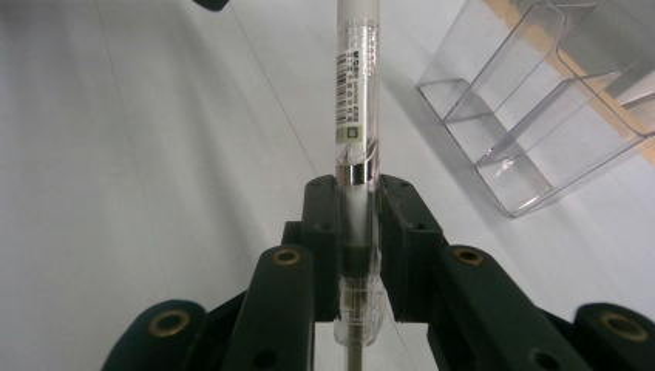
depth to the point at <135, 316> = 140 mm.
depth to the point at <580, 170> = 175 mm.
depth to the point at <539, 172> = 193 mm.
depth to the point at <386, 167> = 218 mm.
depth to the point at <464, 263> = 68 mm.
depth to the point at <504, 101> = 203 mm.
